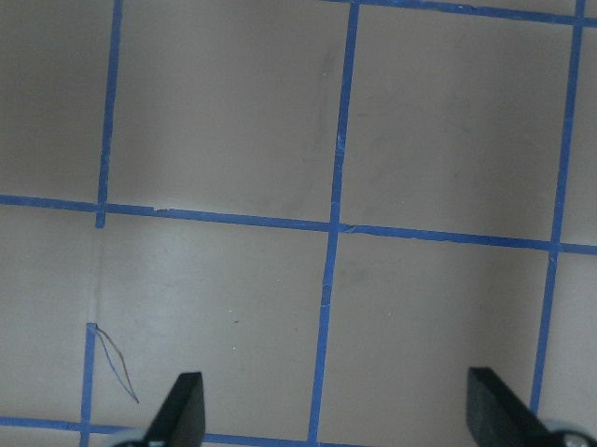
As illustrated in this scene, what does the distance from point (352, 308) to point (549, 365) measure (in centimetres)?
22.7

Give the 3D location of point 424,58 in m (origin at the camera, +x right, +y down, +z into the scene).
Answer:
(0.127, -0.171, 0.453)

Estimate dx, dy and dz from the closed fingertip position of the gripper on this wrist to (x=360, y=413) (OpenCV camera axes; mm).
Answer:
(51, 151, 311)

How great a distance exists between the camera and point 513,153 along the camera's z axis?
0.46m

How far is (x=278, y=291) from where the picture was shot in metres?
0.46

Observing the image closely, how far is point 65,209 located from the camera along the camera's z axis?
455 millimetres

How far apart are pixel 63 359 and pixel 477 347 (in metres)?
0.45

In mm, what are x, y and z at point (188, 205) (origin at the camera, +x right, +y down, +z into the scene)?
(-122, -16, 457)

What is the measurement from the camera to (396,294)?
18.30 inches

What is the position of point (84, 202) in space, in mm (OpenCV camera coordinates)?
(-232, -19, 455)

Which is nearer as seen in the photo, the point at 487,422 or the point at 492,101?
the point at 487,422

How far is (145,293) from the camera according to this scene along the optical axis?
0.46 metres

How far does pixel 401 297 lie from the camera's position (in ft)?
1.53

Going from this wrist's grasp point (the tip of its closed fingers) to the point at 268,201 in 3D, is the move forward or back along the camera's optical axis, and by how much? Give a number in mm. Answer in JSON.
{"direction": "forward", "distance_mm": 298}

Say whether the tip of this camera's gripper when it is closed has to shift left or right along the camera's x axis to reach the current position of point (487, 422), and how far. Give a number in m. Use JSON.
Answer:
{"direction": "right", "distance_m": 0.045}

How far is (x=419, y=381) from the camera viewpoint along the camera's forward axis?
0.47 m

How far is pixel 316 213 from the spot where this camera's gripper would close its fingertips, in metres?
0.31

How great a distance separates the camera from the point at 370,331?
46.6 centimetres

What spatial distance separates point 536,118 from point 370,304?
0.871 ft

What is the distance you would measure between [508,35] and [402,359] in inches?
14.34

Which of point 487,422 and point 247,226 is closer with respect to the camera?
point 487,422

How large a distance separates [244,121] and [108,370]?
1.001 feet

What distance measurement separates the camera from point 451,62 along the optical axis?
454mm

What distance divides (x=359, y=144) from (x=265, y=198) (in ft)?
0.38
